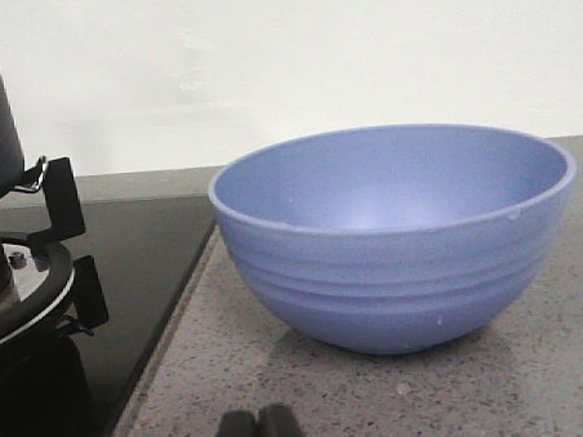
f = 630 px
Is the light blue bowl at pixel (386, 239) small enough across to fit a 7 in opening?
Yes.
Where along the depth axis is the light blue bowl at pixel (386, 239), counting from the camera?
About 20.6 cm.
